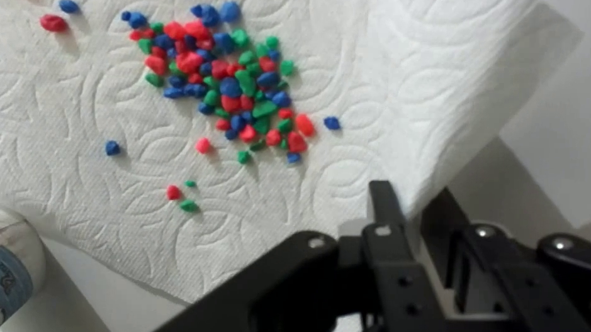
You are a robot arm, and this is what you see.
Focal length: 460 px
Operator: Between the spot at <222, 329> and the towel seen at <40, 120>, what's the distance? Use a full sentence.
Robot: The estimated distance from the towel seen at <40, 120> to the spot at <222, 329> is 174 mm.
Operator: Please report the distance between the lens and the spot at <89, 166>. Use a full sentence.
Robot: The spot at <89, 166> has a depth from the camera of 221 mm.
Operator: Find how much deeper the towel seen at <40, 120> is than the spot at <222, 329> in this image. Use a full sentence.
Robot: From the viewpoint, the towel seen at <40, 120> is farther than the spot at <222, 329> by approximately 130 mm.
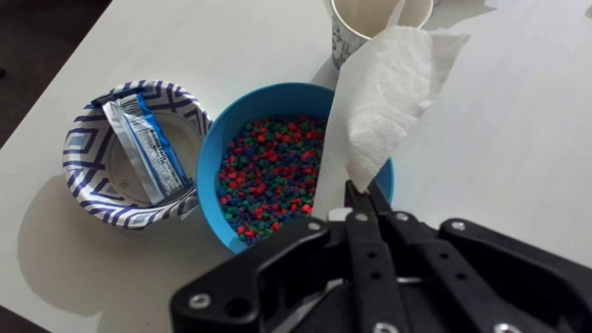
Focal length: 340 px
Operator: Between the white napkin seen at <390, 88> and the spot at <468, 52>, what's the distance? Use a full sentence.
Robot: The estimated distance from the spot at <468, 52> to the white napkin seen at <390, 88> is 341 mm.
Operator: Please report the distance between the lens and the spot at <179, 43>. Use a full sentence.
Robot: The spot at <179, 43> has a depth from the camera of 416 mm.
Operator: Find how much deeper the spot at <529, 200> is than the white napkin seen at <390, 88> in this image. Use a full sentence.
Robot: From the viewpoint, the spot at <529, 200> is farther than the white napkin seen at <390, 88> by approximately 223 mm.
